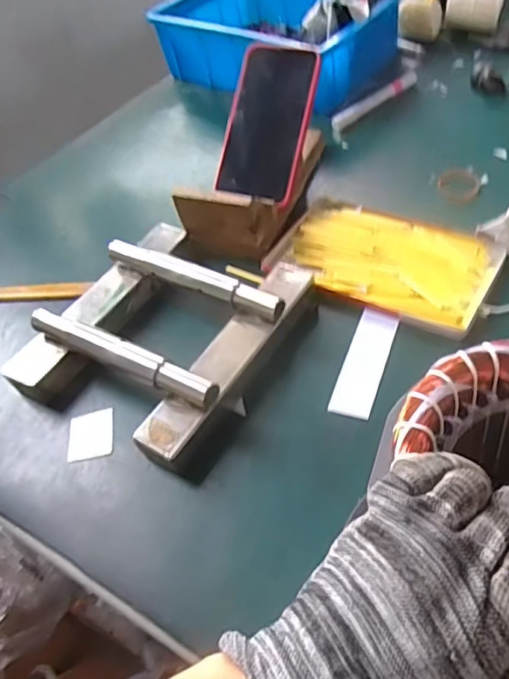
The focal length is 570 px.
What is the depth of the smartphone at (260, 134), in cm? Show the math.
Edge pixels: (285, 46), (251, 198)
Actual size parallel to the image plane ≈ 15.8 cm
Size in the image = √((285 - 251)² + (198 - 46)²) = 156 px
Distance from the camera = focal length × actual size / size in the image = 570 × 15.8 / 156 = 57.7 cm
